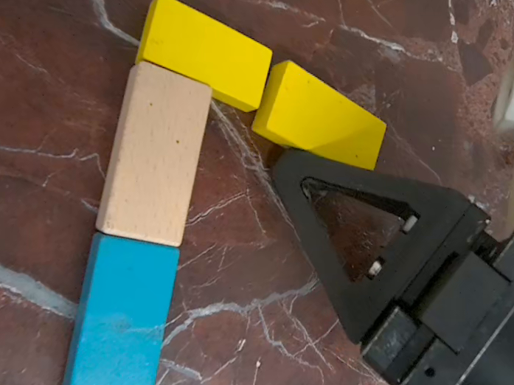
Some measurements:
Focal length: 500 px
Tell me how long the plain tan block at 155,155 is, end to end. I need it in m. I'd put the plain tan block at 155,155 at 0.059 metres.
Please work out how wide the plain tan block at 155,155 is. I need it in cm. The plain tan block at 155,155: about 3.1 centimetres.
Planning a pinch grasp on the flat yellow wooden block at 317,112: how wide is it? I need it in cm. Around 2.9 centimetres across.
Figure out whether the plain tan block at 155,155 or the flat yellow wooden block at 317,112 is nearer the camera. The plain tan block is nearer.
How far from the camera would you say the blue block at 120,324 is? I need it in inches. I'd estimate 7.0 inches.
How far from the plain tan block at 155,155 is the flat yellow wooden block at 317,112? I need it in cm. It's about 7.4 centimetres.
